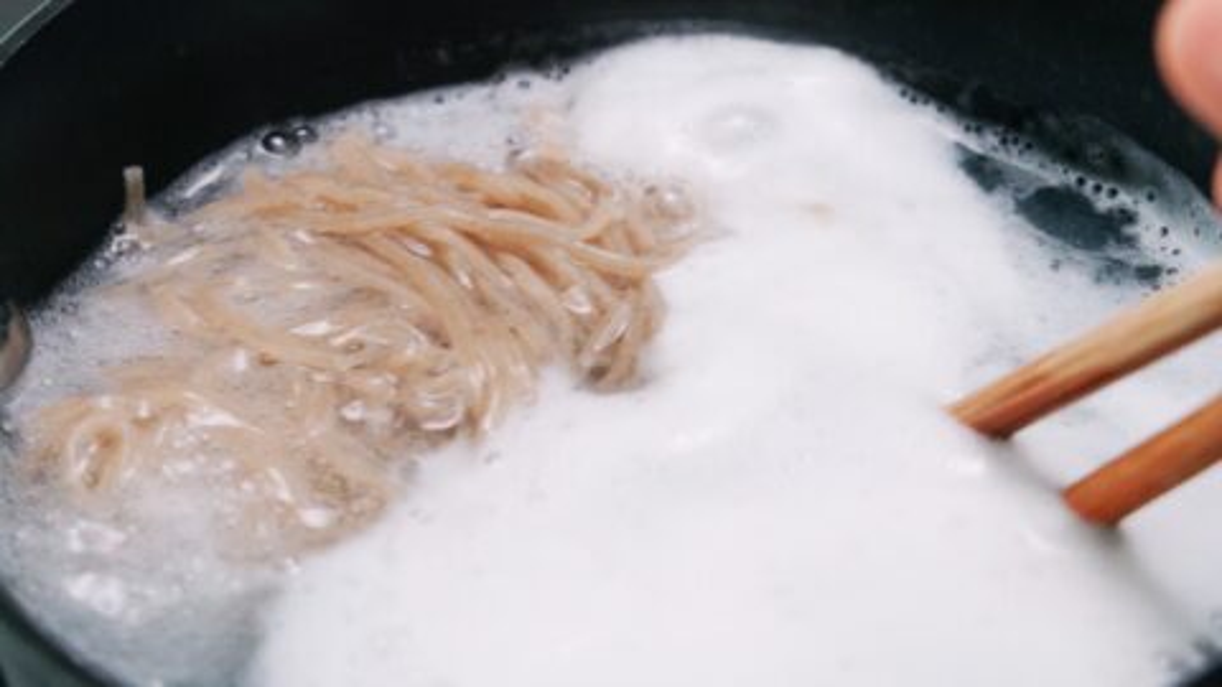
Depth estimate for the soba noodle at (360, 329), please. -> I'd say 44.2 cm.
